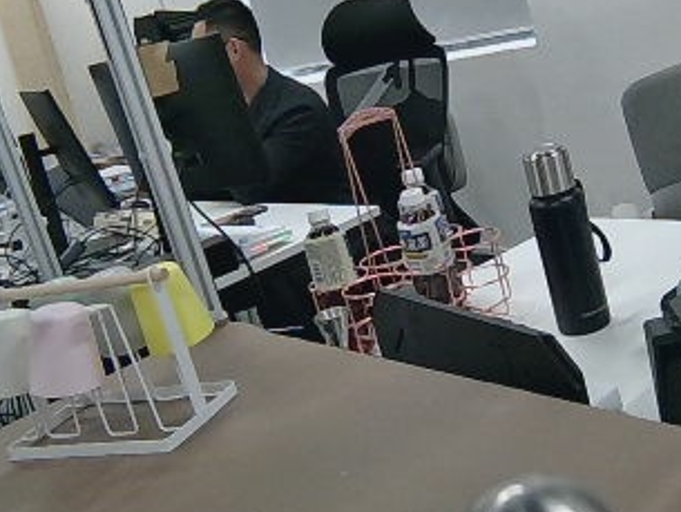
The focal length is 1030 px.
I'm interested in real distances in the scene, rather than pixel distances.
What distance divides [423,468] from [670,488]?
225 mm

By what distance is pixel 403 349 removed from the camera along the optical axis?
4.017 feet

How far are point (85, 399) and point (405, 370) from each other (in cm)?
42.4

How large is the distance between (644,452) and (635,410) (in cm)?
30.1

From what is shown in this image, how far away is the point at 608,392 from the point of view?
1.065 metres

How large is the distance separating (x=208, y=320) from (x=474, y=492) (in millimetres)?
454

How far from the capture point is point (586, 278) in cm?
129.0

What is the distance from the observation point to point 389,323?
4.034 ft

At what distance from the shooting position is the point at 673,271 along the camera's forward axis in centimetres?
140.9

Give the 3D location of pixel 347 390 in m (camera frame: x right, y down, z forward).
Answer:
(0.008, 0.140, 1.085)

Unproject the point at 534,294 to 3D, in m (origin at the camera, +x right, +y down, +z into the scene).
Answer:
(0.281, 0.055, 1.479)

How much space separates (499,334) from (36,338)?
471mm

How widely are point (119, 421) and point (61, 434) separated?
0.066 meters

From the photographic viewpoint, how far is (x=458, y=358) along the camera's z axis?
110.2 cm

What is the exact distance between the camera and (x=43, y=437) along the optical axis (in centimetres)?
121.5

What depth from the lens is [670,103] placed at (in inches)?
86.27

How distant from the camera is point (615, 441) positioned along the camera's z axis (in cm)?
81.4

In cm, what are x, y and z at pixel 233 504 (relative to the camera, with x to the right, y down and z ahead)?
(-9.2, 21.7, 92.2)
